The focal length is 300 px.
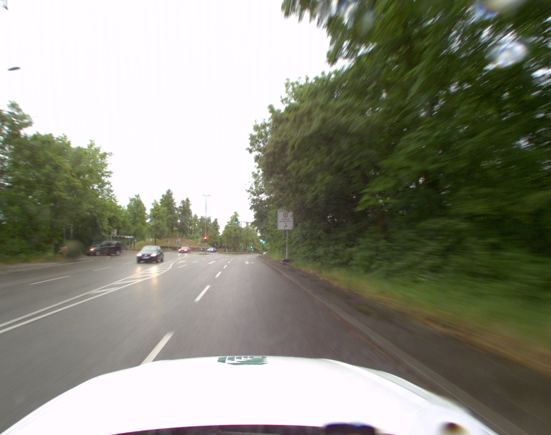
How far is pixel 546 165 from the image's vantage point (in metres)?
9.16

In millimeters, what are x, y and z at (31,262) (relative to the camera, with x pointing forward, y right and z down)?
(19575, -17772, 3165)

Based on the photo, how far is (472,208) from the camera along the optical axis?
8.19 meters

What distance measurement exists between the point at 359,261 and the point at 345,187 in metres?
4.98

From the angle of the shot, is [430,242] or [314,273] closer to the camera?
[430,242]

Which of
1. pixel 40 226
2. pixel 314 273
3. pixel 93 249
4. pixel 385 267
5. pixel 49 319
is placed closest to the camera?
pixel 49 319

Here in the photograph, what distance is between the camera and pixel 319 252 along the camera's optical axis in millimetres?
16094

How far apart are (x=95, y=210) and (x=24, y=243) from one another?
14.9 meters

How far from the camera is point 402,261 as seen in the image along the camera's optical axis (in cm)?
912

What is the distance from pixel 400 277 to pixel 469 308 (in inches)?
149

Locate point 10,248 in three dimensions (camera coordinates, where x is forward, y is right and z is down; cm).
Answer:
(1903, -1882, 212)

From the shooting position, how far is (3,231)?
59.1 ft

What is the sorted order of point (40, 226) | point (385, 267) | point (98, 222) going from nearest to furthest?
point (385, 267), point (40, 226), point (98, 222)

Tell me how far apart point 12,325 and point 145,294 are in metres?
3.78

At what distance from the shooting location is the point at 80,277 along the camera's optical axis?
484 inches

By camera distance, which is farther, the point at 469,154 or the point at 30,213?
the point at 30,213

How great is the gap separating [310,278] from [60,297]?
29.0ft

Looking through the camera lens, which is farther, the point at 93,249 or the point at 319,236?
the point at 93,249

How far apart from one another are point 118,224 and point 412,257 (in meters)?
48.9

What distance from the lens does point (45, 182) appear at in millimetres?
19119

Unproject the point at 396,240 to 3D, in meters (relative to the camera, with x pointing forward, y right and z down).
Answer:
(9.92, 3.69, 0.75)

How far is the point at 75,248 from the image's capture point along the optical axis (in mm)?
35614

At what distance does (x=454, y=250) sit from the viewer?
8.36 metres
